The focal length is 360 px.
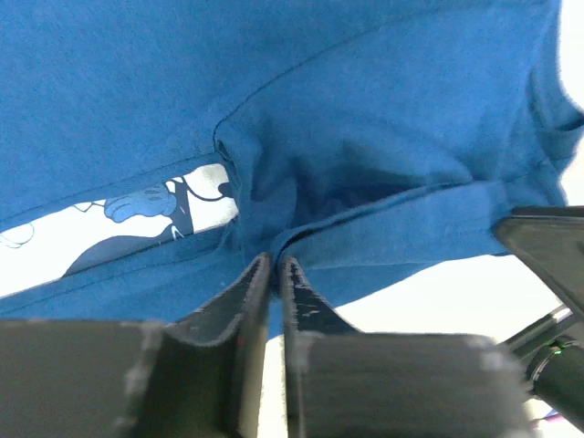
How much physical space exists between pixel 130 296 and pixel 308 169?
0.363 feet

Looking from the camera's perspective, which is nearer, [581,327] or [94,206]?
[94,206]

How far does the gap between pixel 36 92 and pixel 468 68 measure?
0.215 metres

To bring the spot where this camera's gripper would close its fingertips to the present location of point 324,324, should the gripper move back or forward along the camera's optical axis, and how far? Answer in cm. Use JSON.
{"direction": "back", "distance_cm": 7.0}

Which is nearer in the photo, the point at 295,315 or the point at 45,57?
the point at 295,315

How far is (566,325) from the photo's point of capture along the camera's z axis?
13.51 inches

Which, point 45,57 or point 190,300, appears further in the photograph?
point 190,300

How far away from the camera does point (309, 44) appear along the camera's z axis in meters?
0.168

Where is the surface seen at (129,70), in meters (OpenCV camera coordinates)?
(-0.067, -0.063, 0.147)

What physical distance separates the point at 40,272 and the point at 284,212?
0.383 ft

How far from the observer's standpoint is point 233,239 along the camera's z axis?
18.3 cm

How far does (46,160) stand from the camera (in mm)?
149

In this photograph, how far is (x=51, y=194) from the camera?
15.4 centimetres

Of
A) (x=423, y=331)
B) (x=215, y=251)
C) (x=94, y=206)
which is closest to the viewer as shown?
(x=94, y=206)

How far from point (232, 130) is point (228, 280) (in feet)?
0.262

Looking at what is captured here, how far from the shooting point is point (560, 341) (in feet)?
1.095

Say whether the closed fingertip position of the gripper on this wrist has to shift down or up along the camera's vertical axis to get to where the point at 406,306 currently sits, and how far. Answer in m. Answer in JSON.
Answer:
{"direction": "down", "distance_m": 0.044}

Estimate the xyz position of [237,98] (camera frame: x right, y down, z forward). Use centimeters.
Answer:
(-2.4, -5.6, 16.3)

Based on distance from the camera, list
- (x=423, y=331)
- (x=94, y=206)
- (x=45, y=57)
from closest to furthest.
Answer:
(x=45, y=57), (x=94, y=206), (x=423, y=331)

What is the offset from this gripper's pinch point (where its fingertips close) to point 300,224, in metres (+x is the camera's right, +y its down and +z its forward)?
(0.011, -0.016, 0.032)

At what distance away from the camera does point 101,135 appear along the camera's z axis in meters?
0.153

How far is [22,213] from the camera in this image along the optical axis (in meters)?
0.153

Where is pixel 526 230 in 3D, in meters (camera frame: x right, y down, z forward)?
(0.119, 0.005, 0.178)

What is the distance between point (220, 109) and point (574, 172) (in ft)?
0.915

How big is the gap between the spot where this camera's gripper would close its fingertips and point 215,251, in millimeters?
46

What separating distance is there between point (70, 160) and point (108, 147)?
16mm

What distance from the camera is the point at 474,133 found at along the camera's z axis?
21.7 centimetres
